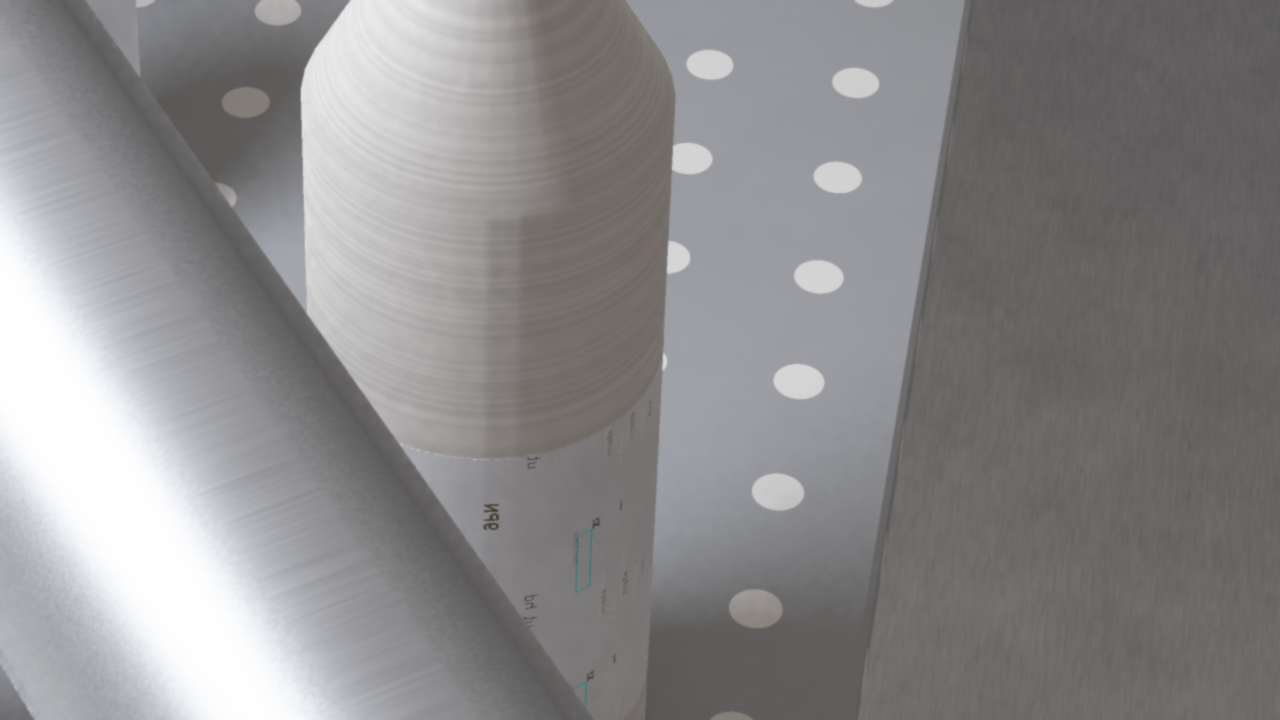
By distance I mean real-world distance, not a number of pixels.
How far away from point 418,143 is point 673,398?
1.014 ft

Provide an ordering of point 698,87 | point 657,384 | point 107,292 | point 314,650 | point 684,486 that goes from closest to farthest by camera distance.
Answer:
point 314,650, point 107,292, point 657,384, point 684,486, point 698,87

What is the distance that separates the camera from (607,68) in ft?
3.239

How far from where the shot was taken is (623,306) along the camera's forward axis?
3.351 feet

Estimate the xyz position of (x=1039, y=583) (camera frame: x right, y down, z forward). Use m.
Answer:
(0.227, 0.127, 2.458)

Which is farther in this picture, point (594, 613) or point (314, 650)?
point (594, 613)

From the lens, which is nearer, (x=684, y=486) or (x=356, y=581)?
(x=356, y=581)

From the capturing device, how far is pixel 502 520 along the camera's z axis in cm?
105.0

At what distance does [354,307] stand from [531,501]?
0.225ft

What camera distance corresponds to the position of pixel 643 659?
3.710 feet

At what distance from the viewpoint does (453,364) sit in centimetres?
101.4

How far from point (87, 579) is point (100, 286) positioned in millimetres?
49

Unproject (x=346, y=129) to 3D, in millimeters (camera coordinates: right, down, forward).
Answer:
(-67, -53, 991)

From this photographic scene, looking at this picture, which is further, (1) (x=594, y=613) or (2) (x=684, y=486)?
(2) (x=684, y=486)

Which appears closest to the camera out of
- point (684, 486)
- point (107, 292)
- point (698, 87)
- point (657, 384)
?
point (107, 292)

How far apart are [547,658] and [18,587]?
7.9cm

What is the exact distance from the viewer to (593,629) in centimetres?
109.1

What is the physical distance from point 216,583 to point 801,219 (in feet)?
2.410

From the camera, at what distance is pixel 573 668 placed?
3.594ft

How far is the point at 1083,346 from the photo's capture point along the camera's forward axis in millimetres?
2604

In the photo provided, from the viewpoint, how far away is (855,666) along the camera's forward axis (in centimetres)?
120.1

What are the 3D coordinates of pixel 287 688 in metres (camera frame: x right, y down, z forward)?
(-0.049, 0.046, 0.604)

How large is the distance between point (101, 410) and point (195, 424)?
1.5cm
